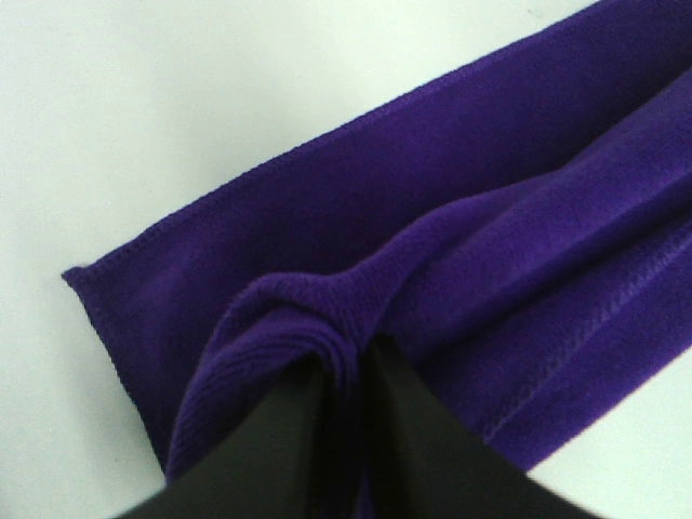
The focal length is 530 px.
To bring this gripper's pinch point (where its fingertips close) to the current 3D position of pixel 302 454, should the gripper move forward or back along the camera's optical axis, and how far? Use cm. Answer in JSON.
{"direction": "back", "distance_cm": 4.7}

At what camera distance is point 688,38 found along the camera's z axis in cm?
21.2

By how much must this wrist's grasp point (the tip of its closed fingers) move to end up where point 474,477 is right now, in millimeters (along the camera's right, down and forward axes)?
(17, -1, -53)

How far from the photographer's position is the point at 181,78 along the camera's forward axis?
21.3 centimetres

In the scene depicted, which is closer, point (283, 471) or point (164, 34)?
point (283, 471)

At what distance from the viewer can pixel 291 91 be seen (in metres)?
0.215

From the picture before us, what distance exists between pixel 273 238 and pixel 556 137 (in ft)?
0.370

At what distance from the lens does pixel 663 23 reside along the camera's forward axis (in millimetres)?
215

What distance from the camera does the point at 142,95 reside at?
21.0 centimetres

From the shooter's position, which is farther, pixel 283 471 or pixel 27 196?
pixel 27 196

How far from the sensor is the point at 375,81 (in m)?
0.219

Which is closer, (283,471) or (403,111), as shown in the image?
(283,471)

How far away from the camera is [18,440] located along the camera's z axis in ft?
0.590

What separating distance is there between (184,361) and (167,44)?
0.413 feet

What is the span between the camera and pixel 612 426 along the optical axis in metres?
0.193

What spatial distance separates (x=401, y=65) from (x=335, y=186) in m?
0.064

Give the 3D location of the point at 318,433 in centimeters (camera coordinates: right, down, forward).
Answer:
(-0.4, 3.4, 9.3)

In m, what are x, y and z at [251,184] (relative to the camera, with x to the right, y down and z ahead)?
(-0.033, -0.019, 0.193)

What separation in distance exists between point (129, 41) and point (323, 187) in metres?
0.101

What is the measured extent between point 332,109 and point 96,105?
9.1 centimetres

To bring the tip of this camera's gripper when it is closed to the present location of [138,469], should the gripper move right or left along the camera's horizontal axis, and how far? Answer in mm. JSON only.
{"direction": "left", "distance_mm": 69}

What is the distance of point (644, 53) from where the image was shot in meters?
0.213

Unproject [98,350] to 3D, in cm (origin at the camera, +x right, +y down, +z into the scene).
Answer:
(-8.6, 4.0, 18.8)

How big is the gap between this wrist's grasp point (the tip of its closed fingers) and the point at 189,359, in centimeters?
7.7

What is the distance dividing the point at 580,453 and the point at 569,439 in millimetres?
11
